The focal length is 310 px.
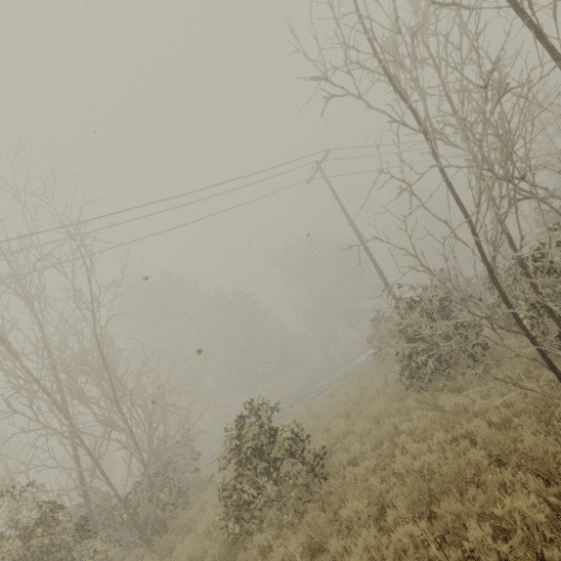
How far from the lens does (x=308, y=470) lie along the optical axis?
7976 millimetres

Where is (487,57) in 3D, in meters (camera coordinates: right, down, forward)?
(4.06, -4.38, 5.95)

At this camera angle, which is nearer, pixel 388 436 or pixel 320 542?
pixel 320 542

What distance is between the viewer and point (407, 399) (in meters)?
11.2

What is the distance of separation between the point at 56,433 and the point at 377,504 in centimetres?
891

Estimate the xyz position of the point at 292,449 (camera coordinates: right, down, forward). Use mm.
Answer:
(359, 4766, 8919)

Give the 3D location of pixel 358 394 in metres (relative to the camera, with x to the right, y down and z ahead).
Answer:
(3.78, 5.51, 15.14)

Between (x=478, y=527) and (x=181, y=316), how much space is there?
3328 cm

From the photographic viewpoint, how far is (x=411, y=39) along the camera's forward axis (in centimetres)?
517

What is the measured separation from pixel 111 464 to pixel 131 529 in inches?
843

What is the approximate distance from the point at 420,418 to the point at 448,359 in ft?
8.02

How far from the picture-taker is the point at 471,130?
170 inches

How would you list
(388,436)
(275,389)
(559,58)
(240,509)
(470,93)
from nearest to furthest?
(559,58) < (470,93) < (240,509) < (388,436) < (275,389)

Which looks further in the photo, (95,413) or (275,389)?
(275,389)

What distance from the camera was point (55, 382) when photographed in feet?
33.0

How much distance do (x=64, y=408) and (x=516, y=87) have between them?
14.3 metres

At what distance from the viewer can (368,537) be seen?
501cm

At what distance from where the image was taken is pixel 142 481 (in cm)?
1022

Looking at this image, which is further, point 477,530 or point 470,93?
point 470,93

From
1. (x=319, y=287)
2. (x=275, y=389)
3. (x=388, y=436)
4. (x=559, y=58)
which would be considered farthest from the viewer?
(x=319, y=287)

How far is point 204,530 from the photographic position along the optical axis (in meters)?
9.06
